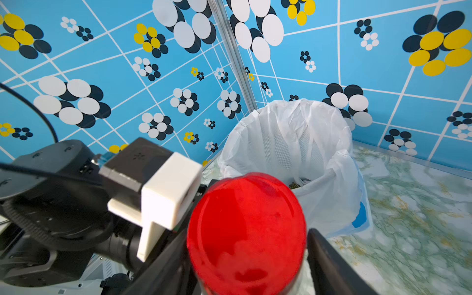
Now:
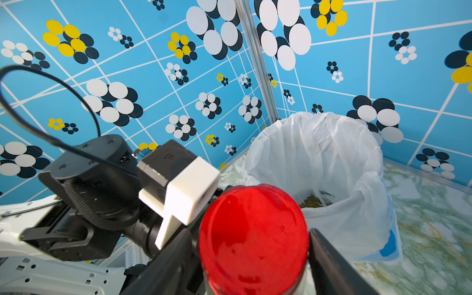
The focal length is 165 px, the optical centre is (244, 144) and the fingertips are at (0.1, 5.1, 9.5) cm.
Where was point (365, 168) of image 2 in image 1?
[337, 148]
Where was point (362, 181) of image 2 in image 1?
[333, 159]
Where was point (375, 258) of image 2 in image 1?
[348, 230]
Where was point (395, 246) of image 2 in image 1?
[365, 217]
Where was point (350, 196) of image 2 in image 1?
[324, 175]
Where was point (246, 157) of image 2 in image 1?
[224, 149]
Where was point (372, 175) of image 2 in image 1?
[343, 153]
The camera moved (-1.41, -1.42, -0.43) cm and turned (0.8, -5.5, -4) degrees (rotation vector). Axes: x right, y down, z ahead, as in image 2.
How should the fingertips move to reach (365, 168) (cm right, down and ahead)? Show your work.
Same point in image 1: (337, 148)
Lens distortion: small, but non-square pixels can throw off triangulation
Depth by eye: about 26.1 cm
Right of the camera: about 19.0 cm
Down from the camera: about 3.6 cm
Offset = (right, down, depth) - fingertips = (19.0, 3.6, 26.1) - (0.1, 5.1, 9.5) = (18.9, -1.5, 16.6) cm
If I closed now, would that point be between the fingertips? no
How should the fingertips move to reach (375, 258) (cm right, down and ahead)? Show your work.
Same point in image 1: (348, 230)
Lens distortion: small, but non-square pixels can throw off triangulation
Depth by eye: about 21.7 cm
Right of the camera: about 17.1 cm
Down from the camera: about 14.1 cm
Offset = (right, down, depth) - fingertips = (17.1, 14.1, 21.7) - (0.1, 5.1, 9.5) = (17.0, 9.0, 12.2) cm
If I closed now, would that point be between the fingertips? no
